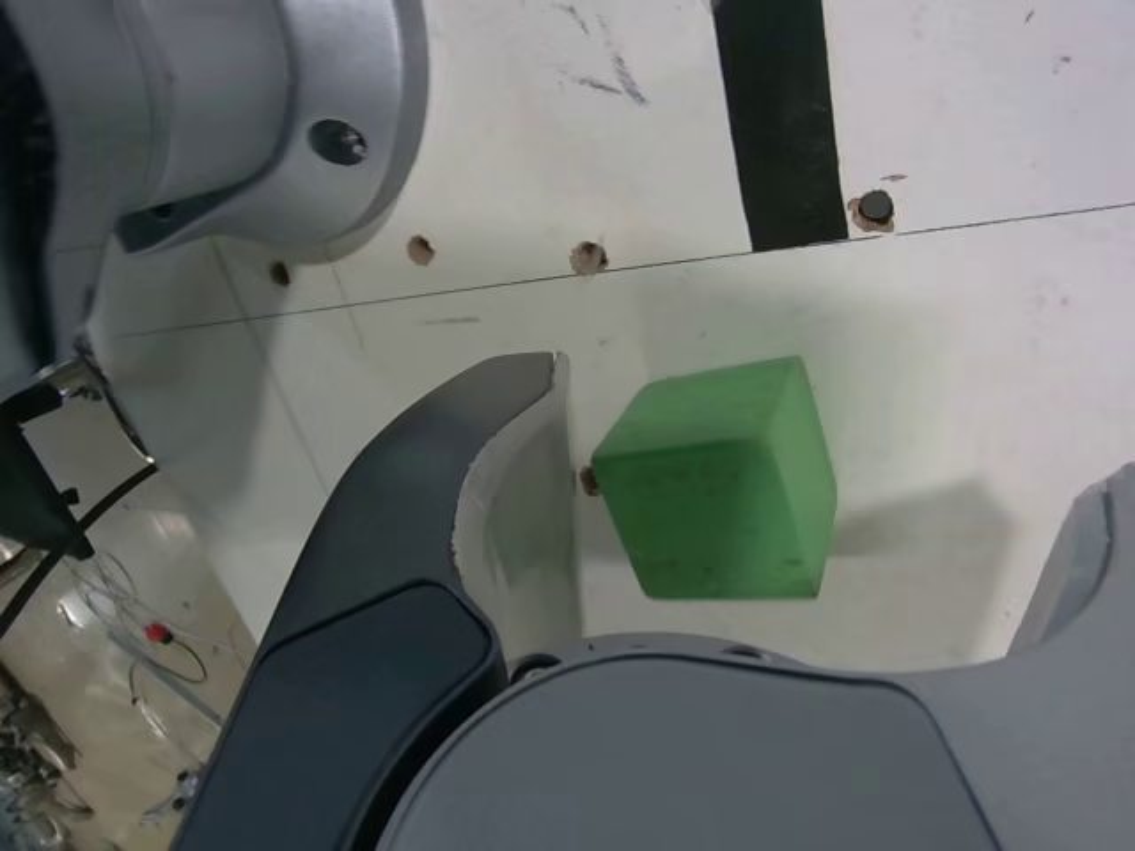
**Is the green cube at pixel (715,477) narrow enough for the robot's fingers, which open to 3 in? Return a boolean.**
true

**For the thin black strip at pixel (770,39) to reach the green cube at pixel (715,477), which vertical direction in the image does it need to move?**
down

